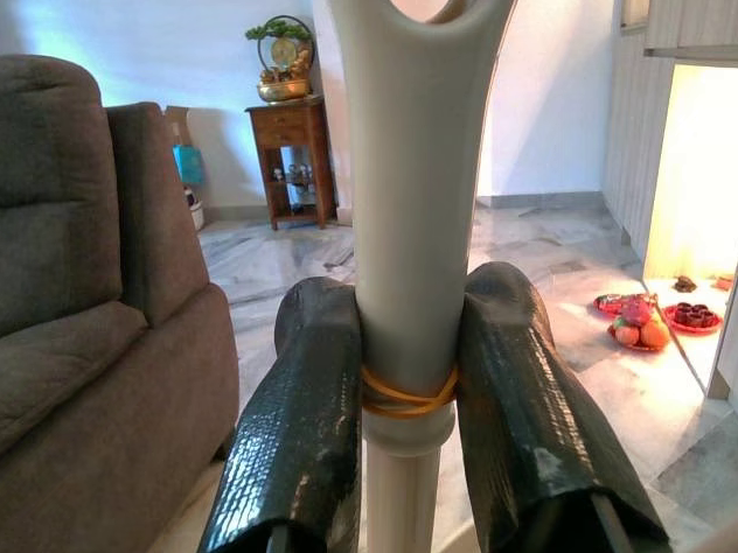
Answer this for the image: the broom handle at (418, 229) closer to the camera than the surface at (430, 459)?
yes
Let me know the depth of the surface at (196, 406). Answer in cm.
91.9 cm
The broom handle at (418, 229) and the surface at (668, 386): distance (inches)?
53.9 in
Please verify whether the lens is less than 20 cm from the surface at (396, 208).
yes
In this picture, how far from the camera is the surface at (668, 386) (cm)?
118.7 cm
